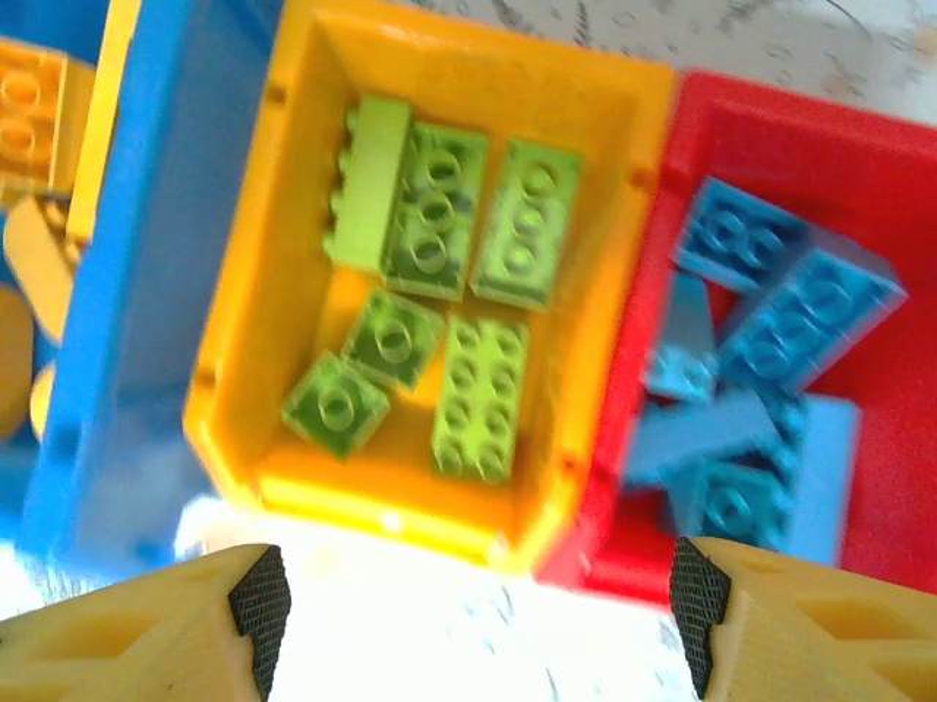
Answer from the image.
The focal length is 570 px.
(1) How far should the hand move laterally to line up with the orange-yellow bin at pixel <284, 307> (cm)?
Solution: Left by 6.7 cm
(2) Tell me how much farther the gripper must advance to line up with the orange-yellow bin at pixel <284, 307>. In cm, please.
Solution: 12.2 cm
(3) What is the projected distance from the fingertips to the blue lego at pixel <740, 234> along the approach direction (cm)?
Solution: 14.5 cm
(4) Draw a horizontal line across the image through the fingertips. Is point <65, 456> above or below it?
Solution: Above
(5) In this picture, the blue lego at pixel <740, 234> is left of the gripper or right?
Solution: Right
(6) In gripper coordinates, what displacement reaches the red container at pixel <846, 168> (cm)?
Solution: Right by 12.2 cm, up by 4.7 cm, forward by 12.2 cm
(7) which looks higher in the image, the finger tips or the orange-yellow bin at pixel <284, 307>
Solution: The orange-yellow bin at pixel <284, 307>
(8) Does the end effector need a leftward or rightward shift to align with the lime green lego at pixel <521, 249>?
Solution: Right
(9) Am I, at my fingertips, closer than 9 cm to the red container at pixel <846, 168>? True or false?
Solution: False
